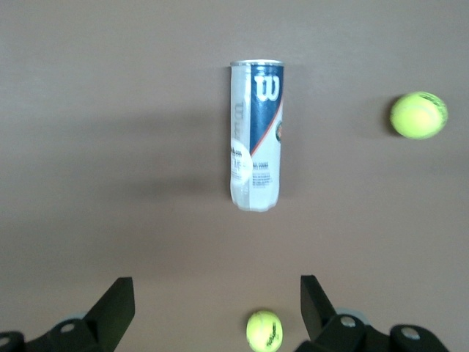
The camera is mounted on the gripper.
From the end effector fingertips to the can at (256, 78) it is 10.6in.
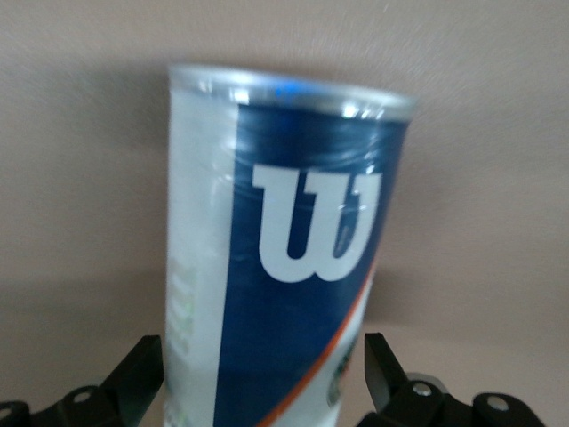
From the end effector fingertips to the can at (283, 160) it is 3.9in.
